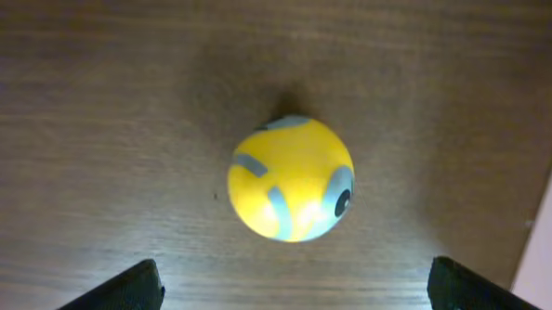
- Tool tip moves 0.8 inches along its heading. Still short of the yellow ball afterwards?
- Yes
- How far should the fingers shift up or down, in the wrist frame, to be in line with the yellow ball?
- 0.7 inches up
